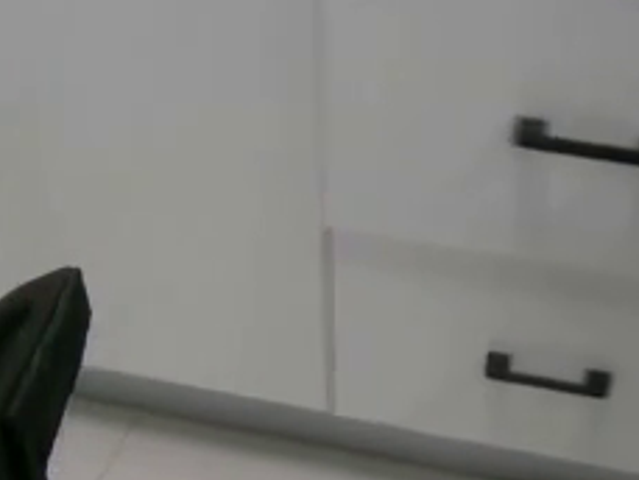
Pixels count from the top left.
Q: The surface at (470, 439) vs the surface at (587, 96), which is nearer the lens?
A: The surface at (587, 96), it seems.
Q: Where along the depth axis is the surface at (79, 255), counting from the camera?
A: The depth is 81.9 centimetres.
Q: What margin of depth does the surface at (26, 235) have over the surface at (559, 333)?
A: Approximately 12.4 centimetres.
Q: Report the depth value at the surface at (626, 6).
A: Around 55.7 centimetres.
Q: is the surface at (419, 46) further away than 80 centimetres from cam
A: Nope.
